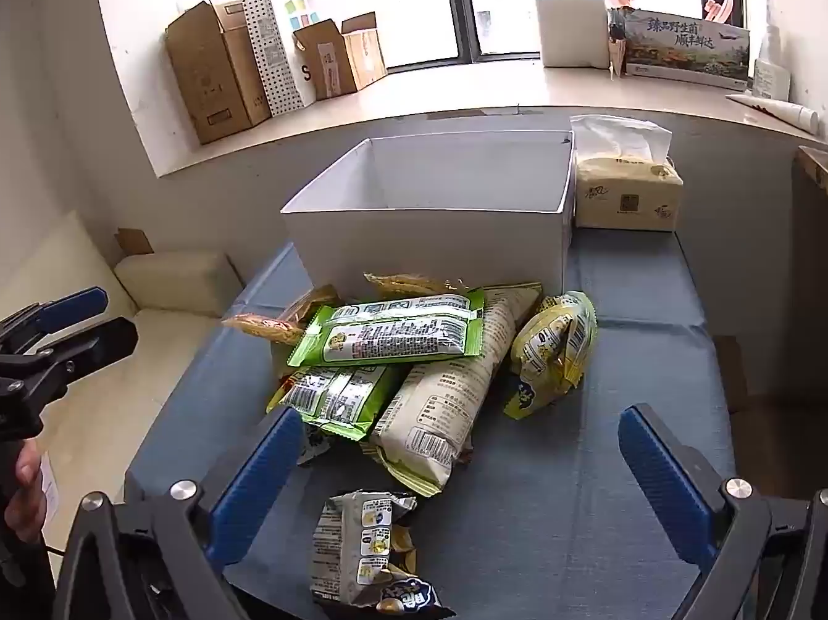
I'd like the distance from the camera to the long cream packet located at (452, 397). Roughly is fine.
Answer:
About 24 centimeters
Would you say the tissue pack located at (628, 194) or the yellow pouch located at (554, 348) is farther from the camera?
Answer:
The tissue pack
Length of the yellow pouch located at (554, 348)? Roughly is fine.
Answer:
About 10 centimeters
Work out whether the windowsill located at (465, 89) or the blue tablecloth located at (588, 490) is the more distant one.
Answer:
The windowsill
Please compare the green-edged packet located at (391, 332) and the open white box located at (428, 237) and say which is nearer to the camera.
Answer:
The green-edged packet
